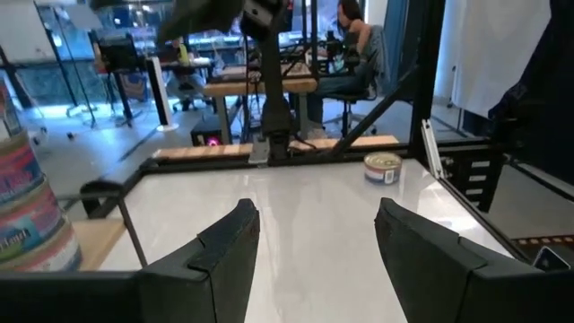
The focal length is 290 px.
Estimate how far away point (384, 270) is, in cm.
43.2
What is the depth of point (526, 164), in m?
2.40
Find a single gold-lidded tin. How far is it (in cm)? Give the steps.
Position in the image: (383, 168)
Edges: (365, 168), (400, 168)
Size in pixels = 400 − 365 = 35 px
True size ≈ 7.6 cm
Depth = focal length × true size / size in pixels = 290 × 7.6 / 35 = 63.0 cm
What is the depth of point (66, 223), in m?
0.25
